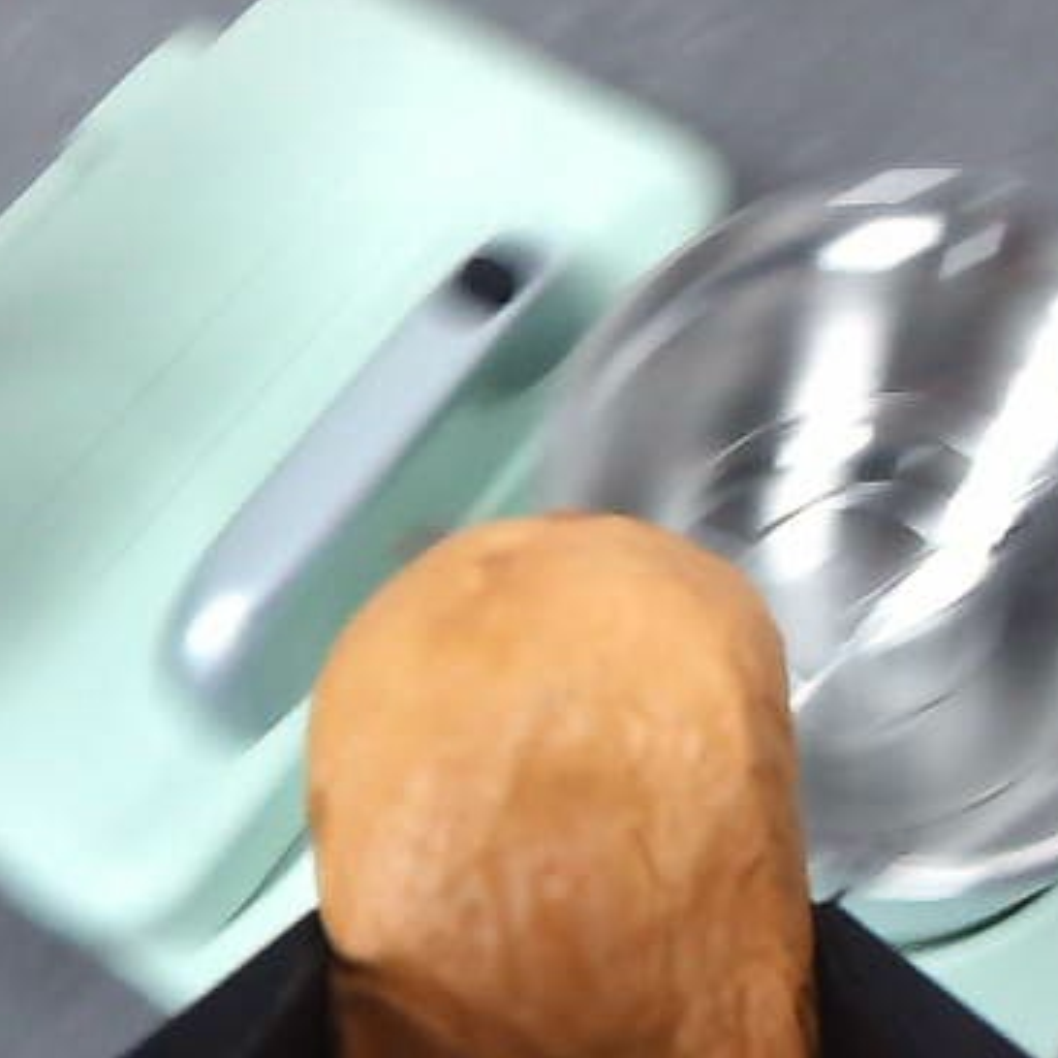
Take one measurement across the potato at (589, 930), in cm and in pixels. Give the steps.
Physical span ≈ 4.2 cm
Edges: (332, 942), (811, 921)
Span in the image = √((811 − 332)² + (942 − 921)²) = 479 px
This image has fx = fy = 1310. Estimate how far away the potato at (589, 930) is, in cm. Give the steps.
Depth = focal length × physical span ÷ span in the image = 1310 × 4.2 ÷ 479 = 11.5 cm
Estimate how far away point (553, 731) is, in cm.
11.1
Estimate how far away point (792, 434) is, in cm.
32.5
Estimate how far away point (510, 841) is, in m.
0.11
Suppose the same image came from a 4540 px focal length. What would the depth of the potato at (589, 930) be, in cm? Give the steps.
Depth = focal length × physical span ÷ span in the image = 4540 × 4.2 ÷ 479 = 39.8 cm
